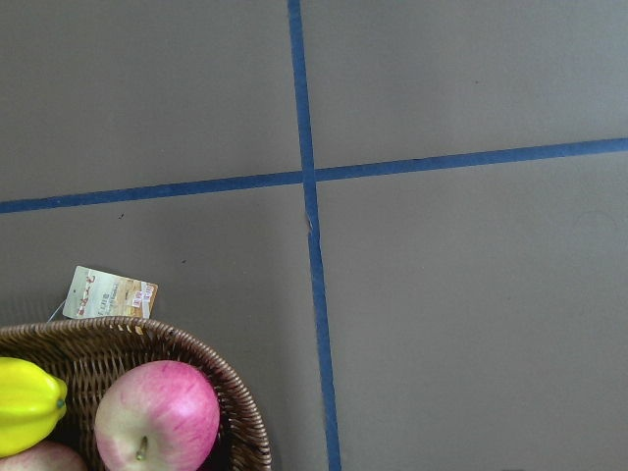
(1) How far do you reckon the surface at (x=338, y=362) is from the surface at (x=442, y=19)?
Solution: 28.8 centimeters
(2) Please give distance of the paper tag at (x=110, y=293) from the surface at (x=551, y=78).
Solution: 39.4 centimeters
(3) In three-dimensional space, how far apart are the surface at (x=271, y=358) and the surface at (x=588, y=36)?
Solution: 36.0 centimeters
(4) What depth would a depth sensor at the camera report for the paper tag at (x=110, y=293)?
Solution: 37.1 centimeters
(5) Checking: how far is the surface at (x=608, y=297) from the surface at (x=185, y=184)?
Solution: 35.0 centimeters
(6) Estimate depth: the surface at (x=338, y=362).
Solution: 37.0 centimeters
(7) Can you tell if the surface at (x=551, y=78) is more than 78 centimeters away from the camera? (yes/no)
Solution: No
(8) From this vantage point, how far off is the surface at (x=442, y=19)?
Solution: 36.1 centimeters
